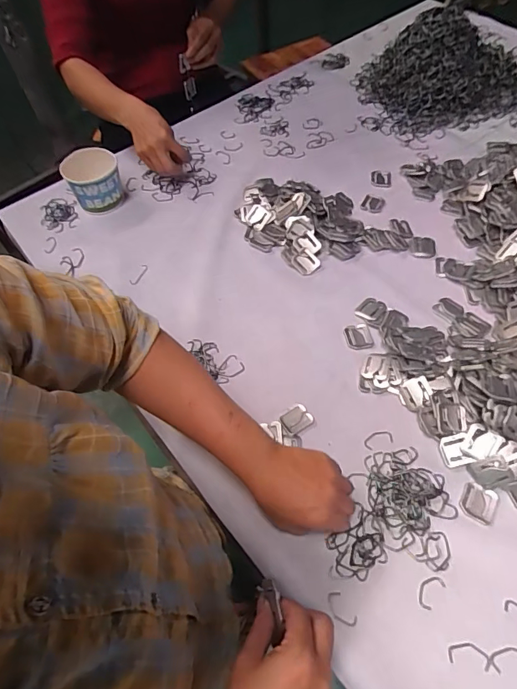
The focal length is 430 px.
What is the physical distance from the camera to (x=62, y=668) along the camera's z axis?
0.21 m

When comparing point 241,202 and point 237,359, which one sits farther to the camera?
point 241,202

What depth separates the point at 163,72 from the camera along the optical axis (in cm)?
89.2

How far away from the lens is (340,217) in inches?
28.51

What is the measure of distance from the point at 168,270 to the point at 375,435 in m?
0.41

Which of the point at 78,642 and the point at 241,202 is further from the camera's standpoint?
the point at 241,202

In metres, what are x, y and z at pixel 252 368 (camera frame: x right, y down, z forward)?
(-0.008, 0.034, 0.594)

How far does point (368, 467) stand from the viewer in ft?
1.69

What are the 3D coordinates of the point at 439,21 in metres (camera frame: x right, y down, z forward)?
(0.353, -0.632, 0.857)

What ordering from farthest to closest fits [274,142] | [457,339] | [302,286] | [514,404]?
[274,142] > [302,286] > [457,339] > [514,404]

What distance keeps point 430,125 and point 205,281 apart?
56.3 centimetres

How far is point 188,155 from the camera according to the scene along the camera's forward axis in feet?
2.58

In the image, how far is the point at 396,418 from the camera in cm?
54.5

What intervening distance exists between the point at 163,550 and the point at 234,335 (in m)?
0.34

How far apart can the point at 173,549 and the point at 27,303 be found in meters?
0.21

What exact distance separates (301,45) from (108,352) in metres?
1.36

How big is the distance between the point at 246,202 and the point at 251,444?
0.47 metres

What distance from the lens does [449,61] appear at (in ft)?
2.81

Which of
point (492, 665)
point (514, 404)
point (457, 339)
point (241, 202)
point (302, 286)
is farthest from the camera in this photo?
point (241, 202)

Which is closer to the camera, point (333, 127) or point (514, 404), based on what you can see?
point (514, 404)

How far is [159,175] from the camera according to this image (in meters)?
0.80

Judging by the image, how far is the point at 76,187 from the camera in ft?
2.33

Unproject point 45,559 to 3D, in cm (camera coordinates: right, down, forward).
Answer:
(-11.5, 11.6, 23.1)
